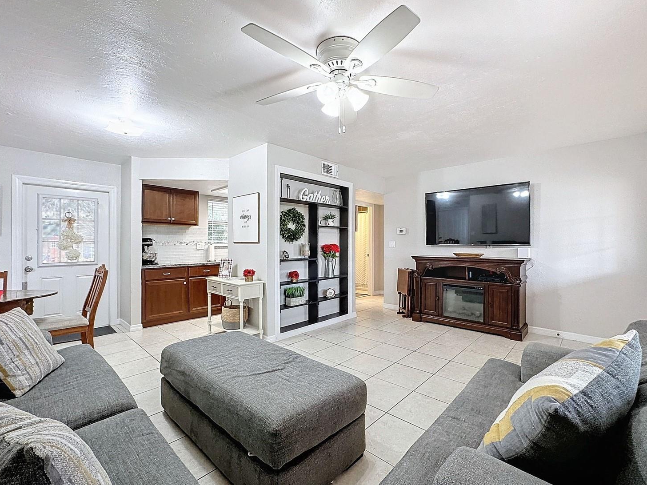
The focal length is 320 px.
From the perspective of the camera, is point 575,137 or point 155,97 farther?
point 575,137

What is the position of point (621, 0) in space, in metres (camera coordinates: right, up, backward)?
(1.49, 1.21, -1.51)

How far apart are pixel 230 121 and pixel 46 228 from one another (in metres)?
3.12

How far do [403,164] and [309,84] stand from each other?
119 inches

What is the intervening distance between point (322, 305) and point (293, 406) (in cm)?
345

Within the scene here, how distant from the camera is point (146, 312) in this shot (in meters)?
4.58

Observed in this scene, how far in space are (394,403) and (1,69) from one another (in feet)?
12.0

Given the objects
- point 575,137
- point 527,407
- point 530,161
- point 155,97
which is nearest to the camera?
point 527,407

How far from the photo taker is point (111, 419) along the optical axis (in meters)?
1.38

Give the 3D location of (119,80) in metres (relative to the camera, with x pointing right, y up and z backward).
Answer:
(-1.48, 1.18, -2.36)

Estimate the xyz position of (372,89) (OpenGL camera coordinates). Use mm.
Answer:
(315, 980, -2006)

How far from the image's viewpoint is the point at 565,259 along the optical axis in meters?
3.95

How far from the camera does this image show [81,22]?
1759mm

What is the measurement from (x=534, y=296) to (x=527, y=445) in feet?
13.6

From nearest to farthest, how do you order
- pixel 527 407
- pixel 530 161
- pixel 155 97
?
pixel 527 407
pixel 155 97
pixel 530 161

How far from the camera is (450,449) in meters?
1.14

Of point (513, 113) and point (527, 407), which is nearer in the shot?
point (527, 407)

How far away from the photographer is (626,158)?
3.54 metres

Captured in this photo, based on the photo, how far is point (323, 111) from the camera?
8.11 ft

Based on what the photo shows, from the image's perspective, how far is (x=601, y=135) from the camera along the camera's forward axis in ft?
11.5

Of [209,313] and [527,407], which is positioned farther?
[209,313]

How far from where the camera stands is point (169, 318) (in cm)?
483

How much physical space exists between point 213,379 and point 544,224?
4407 millimetres
